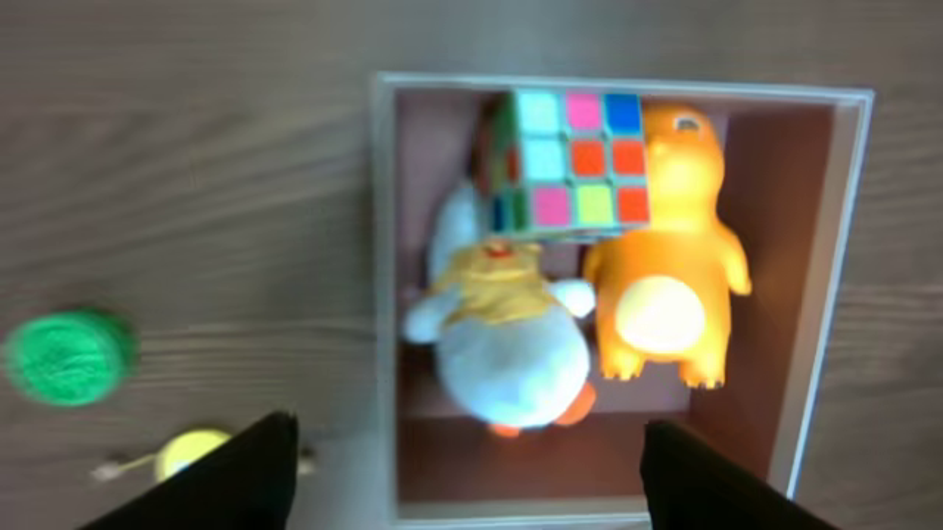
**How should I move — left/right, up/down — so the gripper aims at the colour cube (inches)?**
right 1.4 and up 1.2

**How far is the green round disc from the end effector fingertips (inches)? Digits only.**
10.5

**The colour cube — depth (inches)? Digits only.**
7.7

